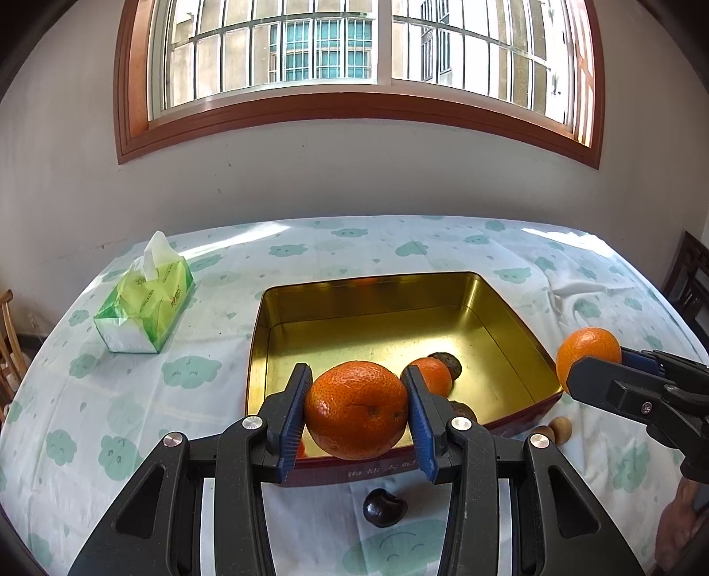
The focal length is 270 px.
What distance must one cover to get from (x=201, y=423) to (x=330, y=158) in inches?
23.77

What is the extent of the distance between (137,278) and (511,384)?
0.42 metres

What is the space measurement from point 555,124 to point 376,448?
3.596 ft

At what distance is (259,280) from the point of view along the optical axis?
14.40 inches

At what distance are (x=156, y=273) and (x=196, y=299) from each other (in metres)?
0.08

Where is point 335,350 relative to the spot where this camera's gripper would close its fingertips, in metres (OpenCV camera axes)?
(-0.020, 0.014, 0.132)

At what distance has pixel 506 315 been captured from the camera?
0.24 meters

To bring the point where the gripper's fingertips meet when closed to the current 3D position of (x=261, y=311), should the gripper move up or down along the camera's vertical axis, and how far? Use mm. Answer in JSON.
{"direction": "up", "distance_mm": 25}

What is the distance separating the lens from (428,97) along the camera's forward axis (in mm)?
501

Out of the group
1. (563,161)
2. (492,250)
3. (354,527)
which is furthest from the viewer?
(563,161)

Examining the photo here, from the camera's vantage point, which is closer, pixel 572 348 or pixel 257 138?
pixel 572 348

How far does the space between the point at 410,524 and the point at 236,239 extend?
513mm

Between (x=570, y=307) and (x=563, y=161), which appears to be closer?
(x=570, y=307)

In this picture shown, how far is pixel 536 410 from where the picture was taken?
154 millimetres

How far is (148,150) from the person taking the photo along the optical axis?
48.8cm

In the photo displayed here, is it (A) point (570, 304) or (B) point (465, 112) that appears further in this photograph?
(B) point (465, 112)

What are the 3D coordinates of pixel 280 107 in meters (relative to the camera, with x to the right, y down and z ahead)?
(-0.174, -0.445, 0.496)

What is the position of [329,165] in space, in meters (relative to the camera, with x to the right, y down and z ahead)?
(-0.065, -0.326, 0.600)

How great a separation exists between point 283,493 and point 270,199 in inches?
25.27

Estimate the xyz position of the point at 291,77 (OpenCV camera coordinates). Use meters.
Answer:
(-0.197, -0.682, 0.611)

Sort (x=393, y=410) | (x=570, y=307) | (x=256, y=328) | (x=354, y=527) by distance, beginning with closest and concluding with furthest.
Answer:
(x=393, y=410) < (x=354, y=527) < (x=256, y=328) < (x=570, y=307)

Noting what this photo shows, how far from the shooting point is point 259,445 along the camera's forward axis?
7.2cm

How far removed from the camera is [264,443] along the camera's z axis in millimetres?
73

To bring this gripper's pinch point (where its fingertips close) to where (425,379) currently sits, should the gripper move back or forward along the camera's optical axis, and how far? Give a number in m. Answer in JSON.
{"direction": "forward", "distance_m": 0.059}

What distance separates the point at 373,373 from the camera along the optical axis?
0.10 metres

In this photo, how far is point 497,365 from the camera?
0.24 meters

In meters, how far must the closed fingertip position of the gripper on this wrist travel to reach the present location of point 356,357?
0.13
